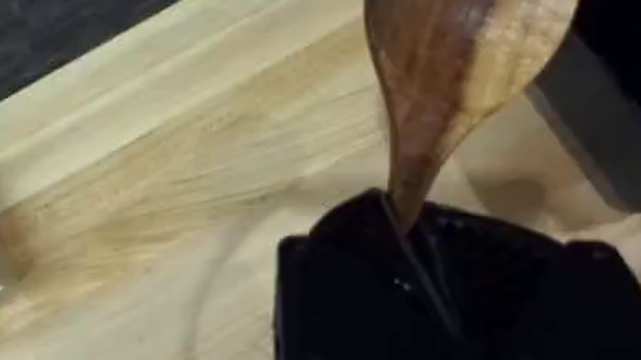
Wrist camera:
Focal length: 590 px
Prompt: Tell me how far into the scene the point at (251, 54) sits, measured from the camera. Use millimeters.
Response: 468 mm

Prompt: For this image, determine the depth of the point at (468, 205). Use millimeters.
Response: 427 mm

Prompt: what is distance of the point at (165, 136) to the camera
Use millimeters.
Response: 462 mm

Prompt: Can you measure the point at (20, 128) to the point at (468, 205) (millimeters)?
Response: 361 mm

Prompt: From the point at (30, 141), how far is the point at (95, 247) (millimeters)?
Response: 110 mm

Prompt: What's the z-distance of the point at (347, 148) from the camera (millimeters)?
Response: 444 mm

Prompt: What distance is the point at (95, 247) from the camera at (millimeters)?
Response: 448 mm

